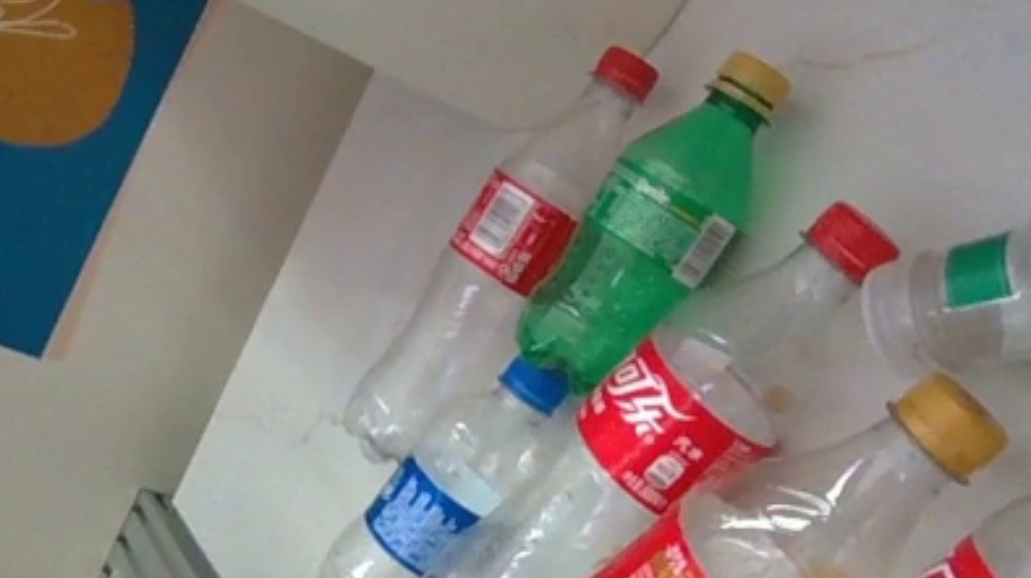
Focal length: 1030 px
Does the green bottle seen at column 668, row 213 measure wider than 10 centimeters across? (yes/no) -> No
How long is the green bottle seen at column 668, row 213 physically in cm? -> 15.7
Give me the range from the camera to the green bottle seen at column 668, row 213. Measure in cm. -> 42.5
